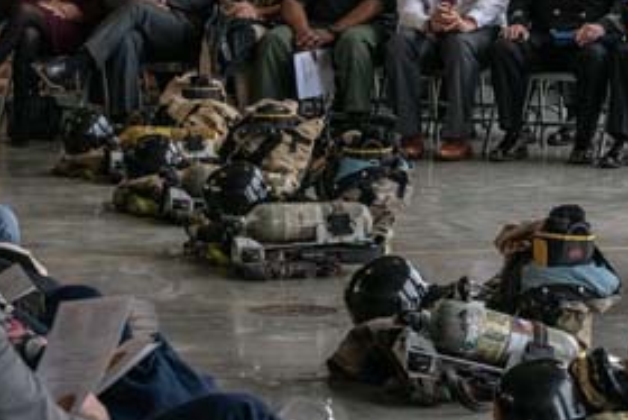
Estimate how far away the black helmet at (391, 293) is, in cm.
628.5
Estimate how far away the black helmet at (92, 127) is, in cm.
1051.6
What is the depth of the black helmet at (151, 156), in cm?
955.9
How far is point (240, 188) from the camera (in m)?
8.273
